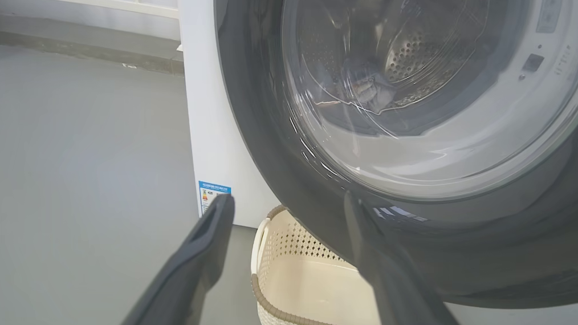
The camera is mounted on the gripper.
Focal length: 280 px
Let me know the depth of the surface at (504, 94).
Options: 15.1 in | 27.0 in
15.1 in
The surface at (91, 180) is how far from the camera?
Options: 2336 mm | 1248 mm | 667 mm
667 mm
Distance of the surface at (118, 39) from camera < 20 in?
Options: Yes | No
No
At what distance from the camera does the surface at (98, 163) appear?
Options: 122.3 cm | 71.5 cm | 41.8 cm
71.5 cm
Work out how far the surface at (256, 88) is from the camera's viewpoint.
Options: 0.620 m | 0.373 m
0.373 m
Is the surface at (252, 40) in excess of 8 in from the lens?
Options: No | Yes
Yes
